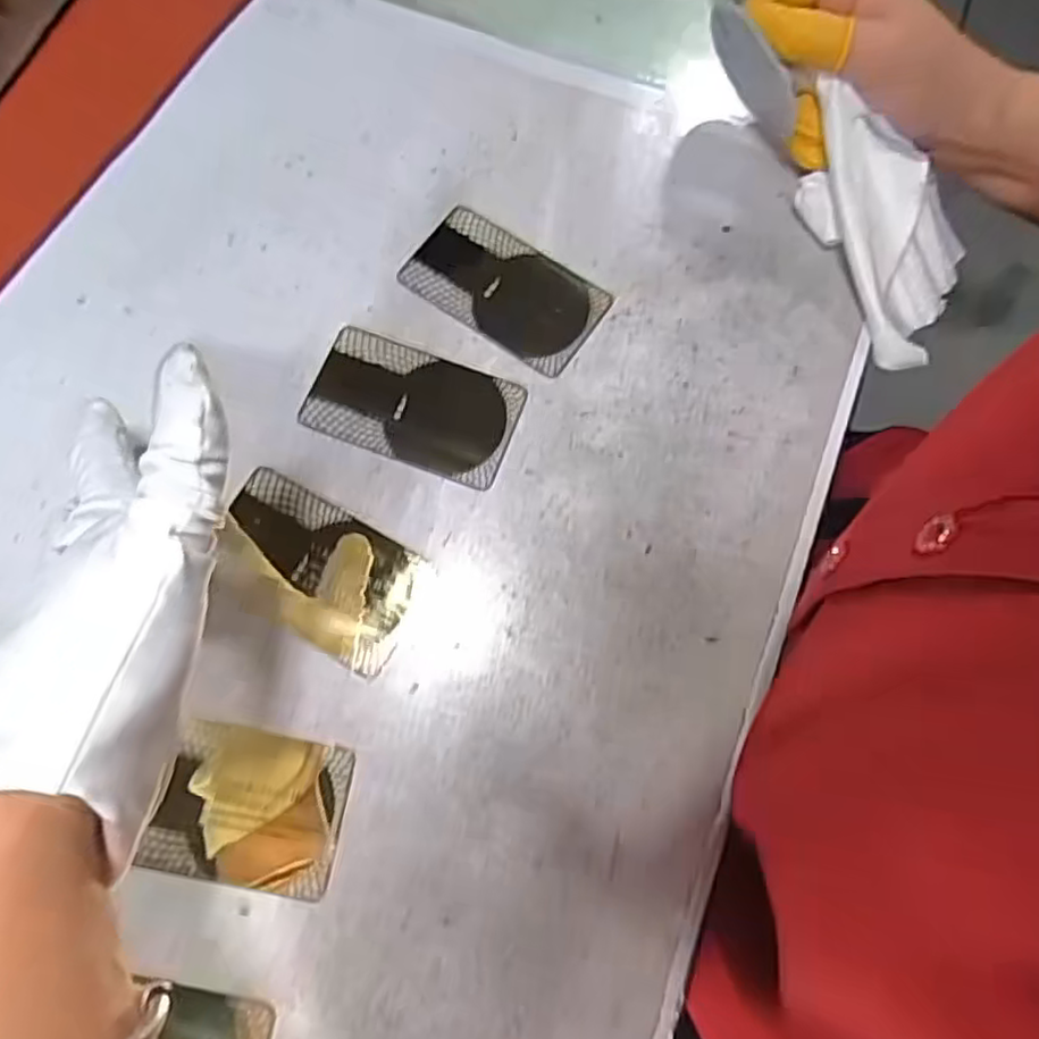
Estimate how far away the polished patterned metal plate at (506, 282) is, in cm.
33.8
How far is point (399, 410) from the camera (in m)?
0.32
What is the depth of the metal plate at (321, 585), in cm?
29.6
